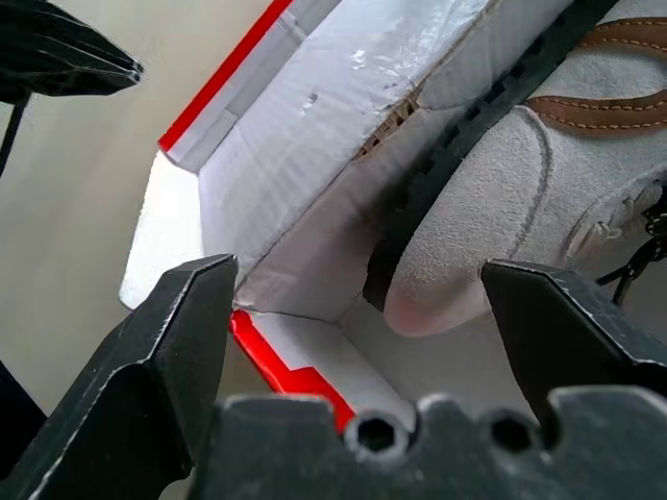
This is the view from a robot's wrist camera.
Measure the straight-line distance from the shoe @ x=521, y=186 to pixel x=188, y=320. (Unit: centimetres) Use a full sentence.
In the real scene, the shoe @ x=521, y=186 and pixel x=188, y=320 are separated by 8.7 cm, point to point.
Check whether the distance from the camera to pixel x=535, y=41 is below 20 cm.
yes
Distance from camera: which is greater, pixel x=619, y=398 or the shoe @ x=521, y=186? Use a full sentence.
Between pixel x=619, y=398 and the shoe @ x=521, y=186, the object deeper in the scene is the shoe @ x=521, y=186.
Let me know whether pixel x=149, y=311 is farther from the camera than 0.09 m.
no
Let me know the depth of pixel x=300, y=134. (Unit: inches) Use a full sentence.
The distance between the lens and pixel x=300, y=134 is 5.2 in.
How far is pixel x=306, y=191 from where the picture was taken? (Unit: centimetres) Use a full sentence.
Looking through the camera, pixel x=306, y=191 is about 11.3 cm away.
